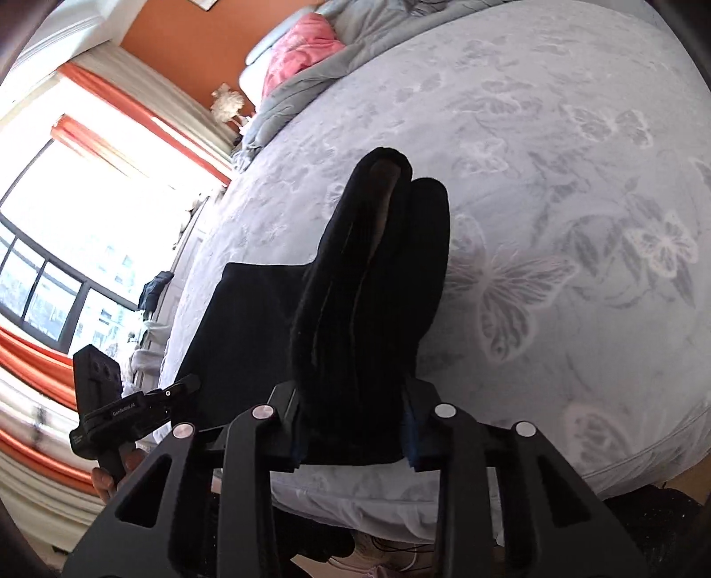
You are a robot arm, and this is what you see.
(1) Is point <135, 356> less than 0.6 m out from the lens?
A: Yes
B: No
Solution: B: No
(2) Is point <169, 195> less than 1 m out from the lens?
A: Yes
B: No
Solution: B: No
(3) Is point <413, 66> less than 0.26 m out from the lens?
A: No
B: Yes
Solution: A: No
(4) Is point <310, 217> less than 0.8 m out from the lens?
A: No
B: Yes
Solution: B: Yes
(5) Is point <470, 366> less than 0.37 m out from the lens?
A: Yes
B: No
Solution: A: Yes
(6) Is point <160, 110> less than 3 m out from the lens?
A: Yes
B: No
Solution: A: Yes
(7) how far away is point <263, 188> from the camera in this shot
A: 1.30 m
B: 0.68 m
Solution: B: 0.68 m
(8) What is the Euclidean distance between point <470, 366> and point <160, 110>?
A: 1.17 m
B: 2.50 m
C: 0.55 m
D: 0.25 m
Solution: B: 2.50 m
